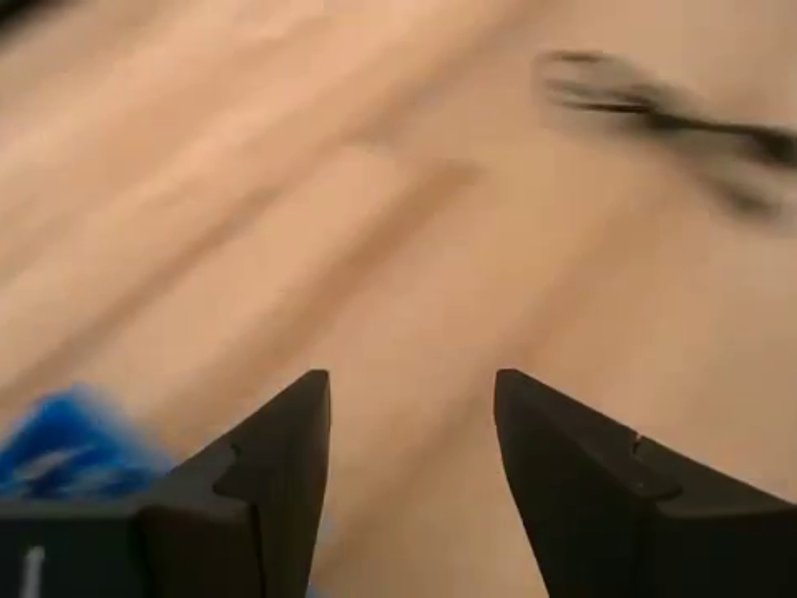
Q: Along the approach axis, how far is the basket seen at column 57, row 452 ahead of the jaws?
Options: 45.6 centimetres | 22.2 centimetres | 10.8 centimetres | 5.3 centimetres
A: 5.3 centimetres
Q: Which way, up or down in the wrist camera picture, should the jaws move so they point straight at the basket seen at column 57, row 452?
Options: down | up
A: down
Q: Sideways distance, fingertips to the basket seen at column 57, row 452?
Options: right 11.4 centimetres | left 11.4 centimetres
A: left 11.4 centimetres
